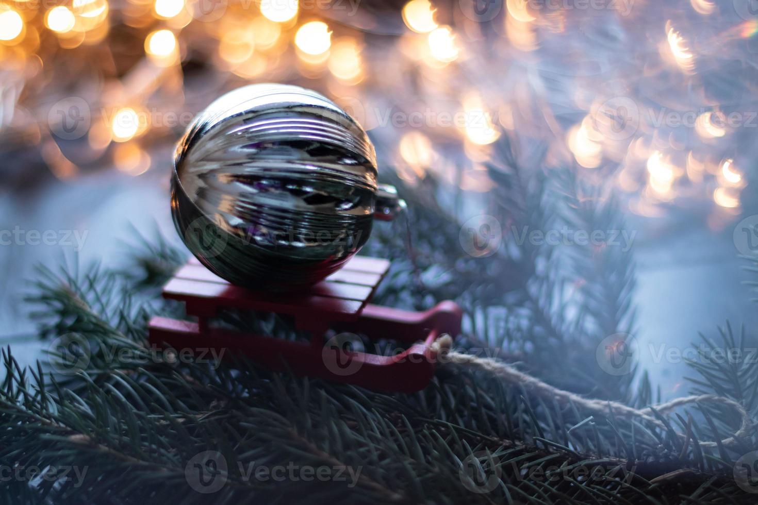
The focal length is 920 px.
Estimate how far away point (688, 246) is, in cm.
39.2
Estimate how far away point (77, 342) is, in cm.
28.8
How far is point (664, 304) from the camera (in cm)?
35.5
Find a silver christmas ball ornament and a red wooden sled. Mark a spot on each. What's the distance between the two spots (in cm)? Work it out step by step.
Silver christmas ball ornament: at (276, 186), depth: about 25.5 cm
Red wooden sled: at (315, 319), depth: about 27.7 cm
Gap in the image plane: about 4.0 cm
Depth gap = 27.7 - 25.5 = 2.2 cm
Total distance = sqrt(gap in the image plane^2 + depth gap^2) = sqrt(4.0^2 + 2.2^2) = 4.6 cm
